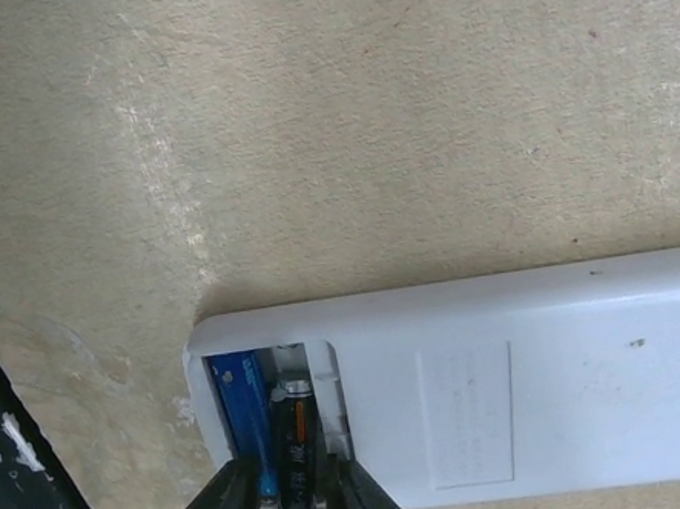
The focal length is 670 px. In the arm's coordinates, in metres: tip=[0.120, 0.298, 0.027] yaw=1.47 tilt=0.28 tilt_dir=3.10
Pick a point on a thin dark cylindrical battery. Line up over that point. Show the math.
Thin dark cylindrical battery: pixel (292, 408)
Spot straight below the gripper: (293, 451)
Error right in the picture: about -0.001 m
Error up in the picture: about 0.010 m
Picture right, in the arm's axes = (cos(yaw), sin(yaw)) = (cos(1.47), sin(1.47)) = (0.101, 0.995)
Picture up, in the arm's axes = (-sin(yaw), cos(yaw)) = (-0.995, 0.101)
Move = error right * picture right + error up * picture up = -0.001 * (0.101, 0.995) + 0.010 * (-0.995, 0.101) = (-0.010, 0.000) m
Target = tip + move = (0.120, 0.298) + (-0.010, 0.000) = (0.110, 0.298) m
Distance to move = sqrt((-0.010)^2 + 0.000^2) = 0.010 m
Lined up before the move (within 0.02 m)? 0.010 < 0.02, so yes
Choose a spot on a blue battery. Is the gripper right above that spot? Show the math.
Blue battery: pixel (234, 367)
Spot straight below the gripper: (293, 451)
Error right in the picture: about -0.013 m
Error up in the picture: about 0.020 m
Picture right, in the arm's axes = (cos(yaw), sin(yaw)) = (cos(1.47), sin(1.47)) = (0.101, 0.995)
Picture up, in the arm's axes = (-sin(yaw), cos(yaw)) = (-0.995, 0.101)
Move = error right * picture right + error up * picture up = -0.013 * (0.101, 0.995) + 0.020 * (-0.995, 0.101) = (-0.021, -0.011) m
Target = tip + move = (0.120, 0.298) + (-0.021, -0.011) = (0.099, 0.287) m
Distance to move = sqrt((-0.021)^2 + (-0.011)^2) = 0.024 m
Lined up (within 0.02 m)? 0.024 >= 0.02, so no
